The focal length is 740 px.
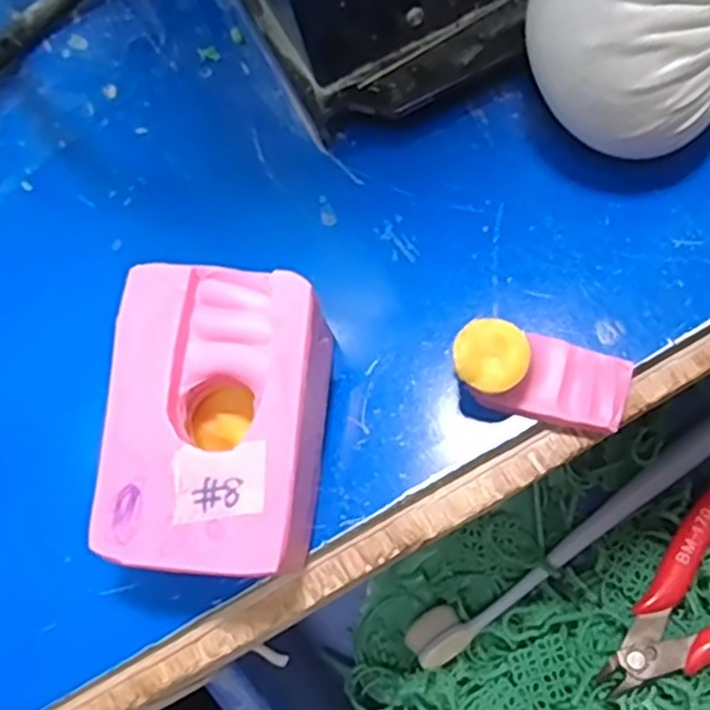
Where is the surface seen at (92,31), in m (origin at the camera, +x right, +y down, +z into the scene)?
(-0.085, -0.106, 0.267)

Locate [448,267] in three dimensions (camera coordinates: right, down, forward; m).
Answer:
(0.028, -0.024, 0.213)

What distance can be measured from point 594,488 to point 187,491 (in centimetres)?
19.8

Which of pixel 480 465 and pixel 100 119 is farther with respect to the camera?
pixel 100 119

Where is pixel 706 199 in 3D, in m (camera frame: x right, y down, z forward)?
(0.101, -0.044, 0.205)

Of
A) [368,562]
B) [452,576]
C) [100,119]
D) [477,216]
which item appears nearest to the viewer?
[368,562]

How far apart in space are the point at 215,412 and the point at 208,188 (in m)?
0.077

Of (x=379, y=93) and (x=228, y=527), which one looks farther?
(x=379, y=93)

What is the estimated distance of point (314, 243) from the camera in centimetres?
22.3

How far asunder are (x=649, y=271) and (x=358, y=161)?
0.093 m

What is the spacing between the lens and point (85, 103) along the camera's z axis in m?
0.256

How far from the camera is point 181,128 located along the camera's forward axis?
0.247 metres

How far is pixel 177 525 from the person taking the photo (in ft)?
0.556

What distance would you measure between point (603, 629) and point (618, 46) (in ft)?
0.747

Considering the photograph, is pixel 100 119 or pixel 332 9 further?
pixel 100 119

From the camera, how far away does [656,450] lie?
1.000 ft

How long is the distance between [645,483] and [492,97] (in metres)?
0.174

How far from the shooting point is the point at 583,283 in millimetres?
203

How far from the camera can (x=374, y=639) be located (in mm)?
311

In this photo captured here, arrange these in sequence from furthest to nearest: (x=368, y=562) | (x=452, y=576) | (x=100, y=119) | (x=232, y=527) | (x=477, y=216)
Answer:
(x=452, y=576) > (x=100, y=119) > (x=477, y=216) > (x=368, y=562) > (x=232, y=527)

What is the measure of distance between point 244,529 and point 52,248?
120mm

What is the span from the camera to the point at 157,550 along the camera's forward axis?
0.556 feet

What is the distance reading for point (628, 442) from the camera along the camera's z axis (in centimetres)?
30.5
